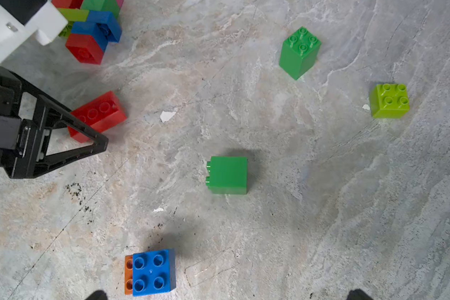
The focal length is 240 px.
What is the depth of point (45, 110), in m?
0.208
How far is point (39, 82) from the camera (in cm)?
34.3
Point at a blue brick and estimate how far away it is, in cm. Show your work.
Location: (153, 271)
Endpoints: (132, 273), (174, 272)
Apparent size = sqrt((174 - 132)^2 + (273 - 272)^2) = 42 px
Real size ≈ 3.6 cm
Distance = focal length * real size / apparent size = 240 * 3.6 / 42 = 20.6 cm
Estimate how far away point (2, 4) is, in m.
0.186
